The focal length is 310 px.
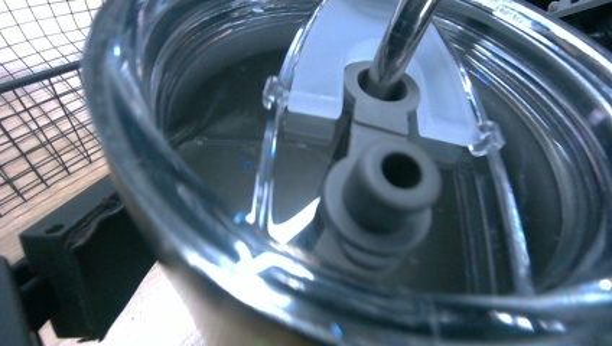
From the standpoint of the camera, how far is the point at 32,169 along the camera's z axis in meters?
0.201

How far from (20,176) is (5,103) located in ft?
0.234

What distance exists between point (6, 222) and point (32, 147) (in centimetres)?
5.6

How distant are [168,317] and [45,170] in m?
0.130

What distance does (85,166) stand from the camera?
210mm

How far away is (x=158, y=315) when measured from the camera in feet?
0.546

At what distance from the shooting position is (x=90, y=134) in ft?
0.739

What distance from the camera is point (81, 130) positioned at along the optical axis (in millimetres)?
226

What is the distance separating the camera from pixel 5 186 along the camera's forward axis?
0.631 feet

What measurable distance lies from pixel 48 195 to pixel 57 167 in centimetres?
2.1

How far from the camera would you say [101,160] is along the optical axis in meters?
0.215

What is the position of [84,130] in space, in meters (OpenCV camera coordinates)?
(-0.162, -0.031, 0.226)

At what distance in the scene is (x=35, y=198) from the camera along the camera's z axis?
19.2cm

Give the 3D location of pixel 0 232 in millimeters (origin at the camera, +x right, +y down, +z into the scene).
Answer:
(-174, 34, 177)

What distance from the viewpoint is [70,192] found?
0.198m

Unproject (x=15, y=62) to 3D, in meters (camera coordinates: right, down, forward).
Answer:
(-0.236, -0.090, 0.253)

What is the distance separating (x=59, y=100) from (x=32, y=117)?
22 millimetres
